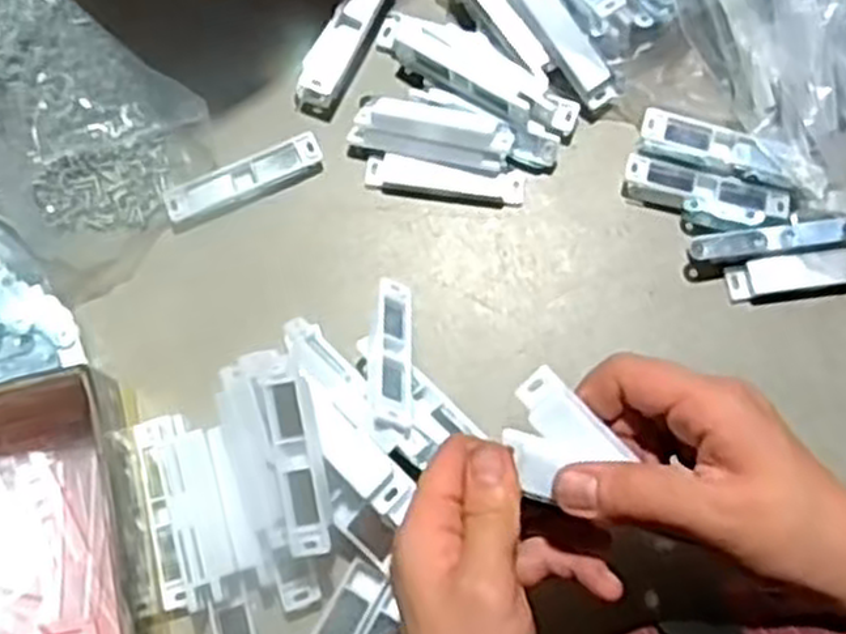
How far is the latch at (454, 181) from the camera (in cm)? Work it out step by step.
Opposite edges: (364, 171), (524, 193)
True size ≈ 9.6 cm
Size in the image = √((524 - 364)² + (193 - 171)²) = 162 px
Focal length ≈ 960 px
Depth = focal length × true size / size in the image = 960 × 9.6 / 162 = 56.9 cm
